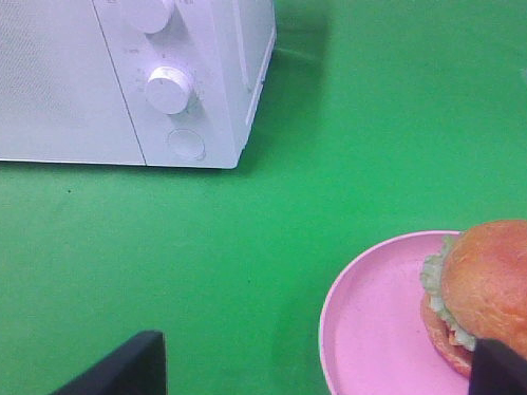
(1) How far from the camera would you say the burger @ (519, 292) is?
Solution: 300 mm
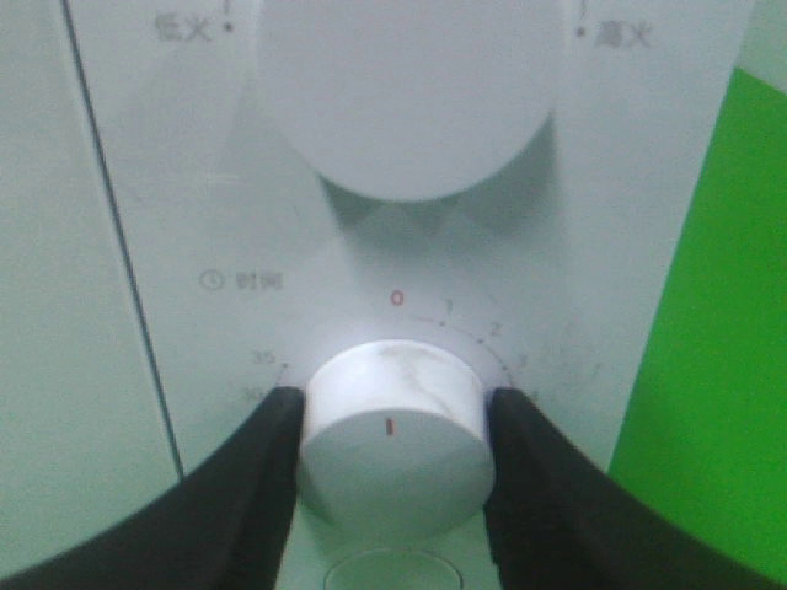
(2) How far from the camera would you say the larger white power knob is?
Solution: 72 mm
